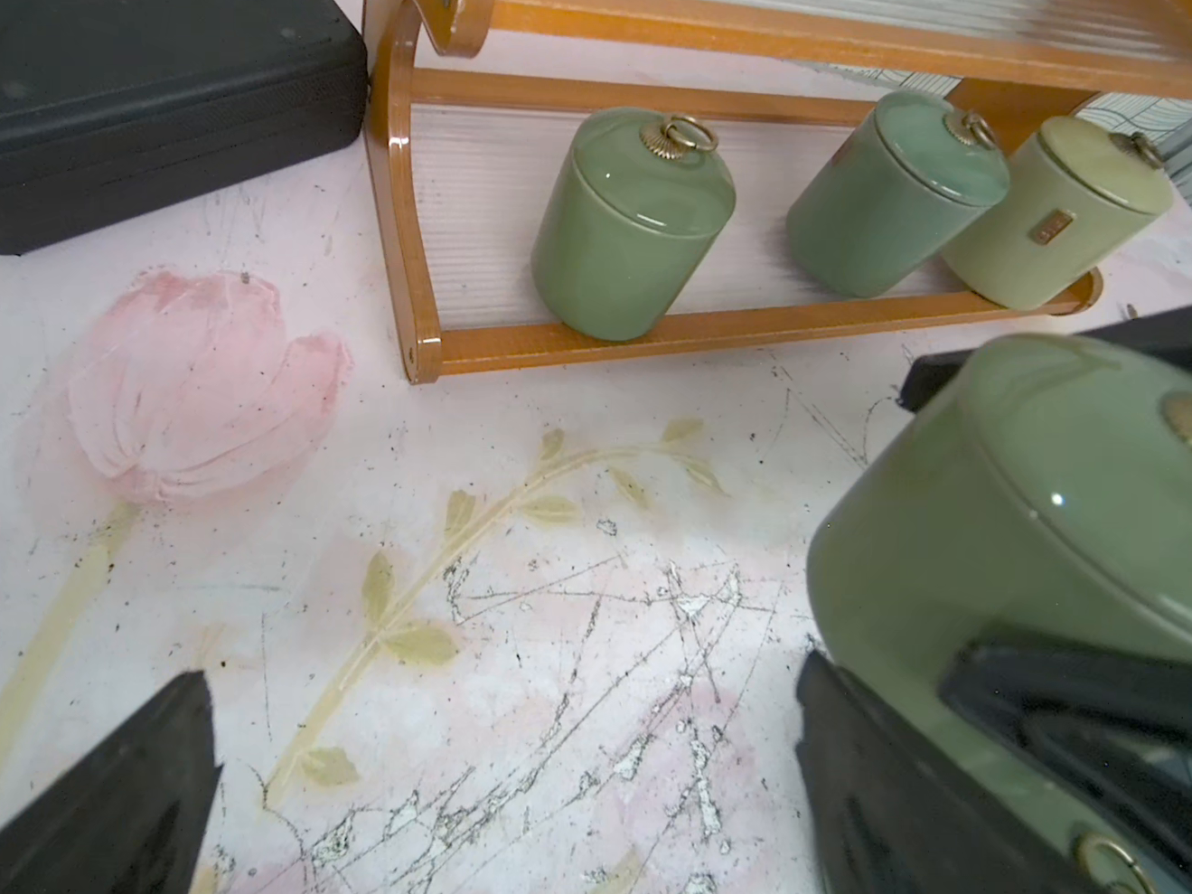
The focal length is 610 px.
The real-world width of the green canister @ (641,205) is close to 7.0 centimetres.
In this image, the depth of the green canister @ (641,205) is roughly 24.2 centimetres.
Relative to the camera, the green jar @ (1074,503) sits at a depth of 10.5 centimetres.
